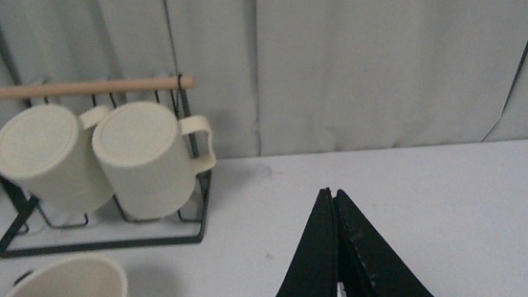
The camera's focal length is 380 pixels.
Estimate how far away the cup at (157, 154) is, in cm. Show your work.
True size: about 10.3 cm
Opposite edges: (108, 179), (210, 127)
Size in the image = sqrt((210 - 108)^2 + (179 - 127)^2) = 114 px
Depth = focal length * true size / size in the image = 380 * 10.3 / 114 = 34.3 cm
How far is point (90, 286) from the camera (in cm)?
32.9
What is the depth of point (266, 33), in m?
0.431
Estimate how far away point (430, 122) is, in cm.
54.4
